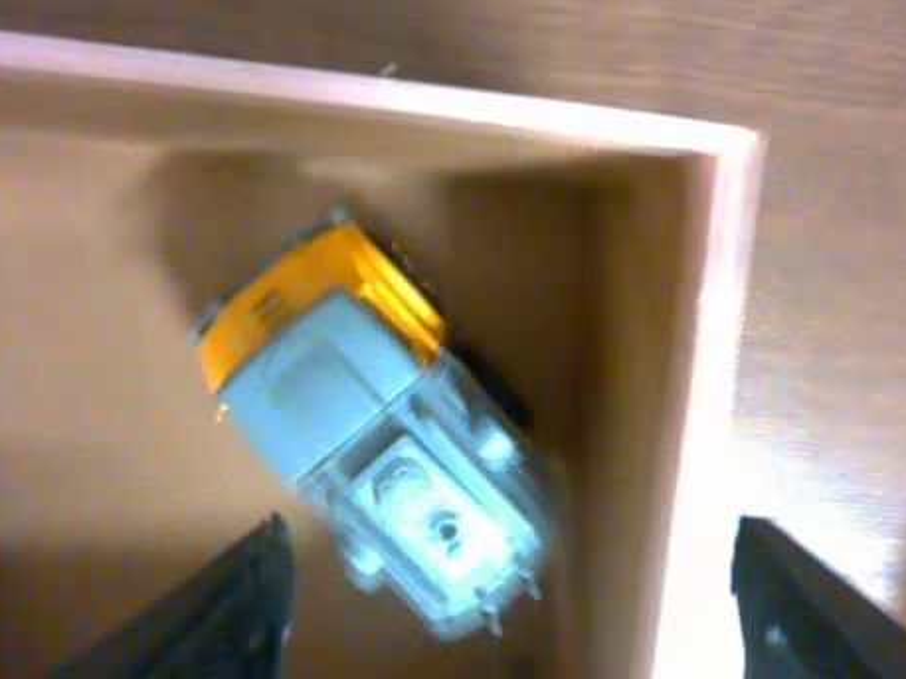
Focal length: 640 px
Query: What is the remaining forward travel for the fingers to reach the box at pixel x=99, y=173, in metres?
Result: ~0.124 metres
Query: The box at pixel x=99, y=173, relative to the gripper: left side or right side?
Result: Left
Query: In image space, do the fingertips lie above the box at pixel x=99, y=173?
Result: No
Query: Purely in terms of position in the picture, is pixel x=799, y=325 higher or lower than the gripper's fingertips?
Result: Higher
